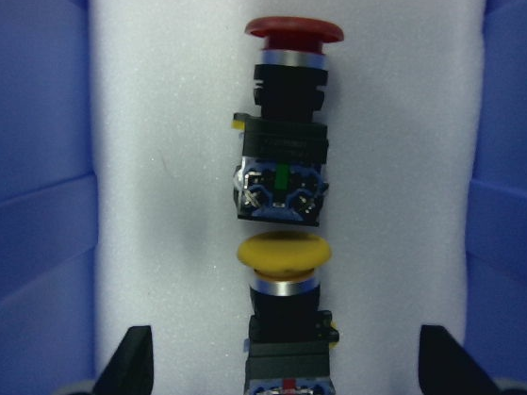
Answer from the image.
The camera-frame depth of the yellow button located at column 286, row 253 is 17.6 cm.
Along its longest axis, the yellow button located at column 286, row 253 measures 3.8 cm.
